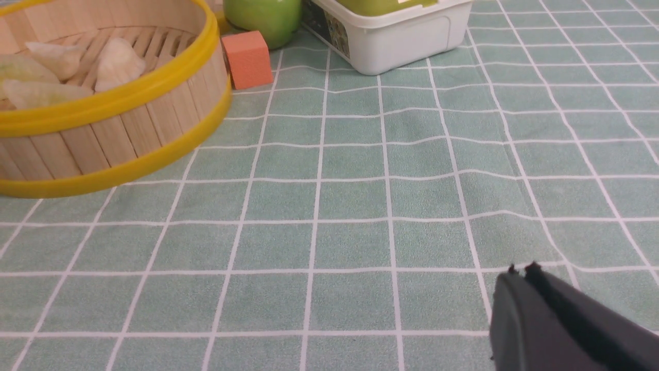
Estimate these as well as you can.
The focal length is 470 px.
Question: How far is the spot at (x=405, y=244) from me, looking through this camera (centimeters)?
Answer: 28.3

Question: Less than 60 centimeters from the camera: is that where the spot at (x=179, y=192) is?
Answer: Yep.

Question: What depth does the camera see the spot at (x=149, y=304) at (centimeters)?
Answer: 26.0

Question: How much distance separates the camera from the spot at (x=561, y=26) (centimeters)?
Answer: 49.0

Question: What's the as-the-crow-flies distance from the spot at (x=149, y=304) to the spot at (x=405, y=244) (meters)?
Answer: 0.150

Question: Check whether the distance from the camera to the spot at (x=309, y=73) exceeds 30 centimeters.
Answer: Yep.

